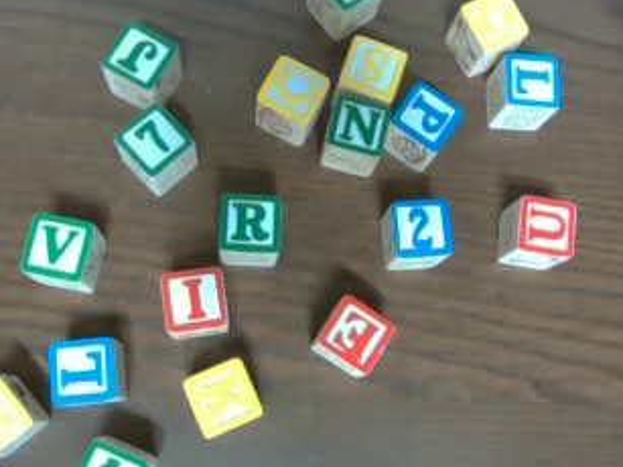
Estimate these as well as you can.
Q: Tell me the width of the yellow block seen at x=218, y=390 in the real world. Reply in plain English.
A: From the image, the width of the yellow block seen at x=218, y=390 is estimated at 0.031 m.
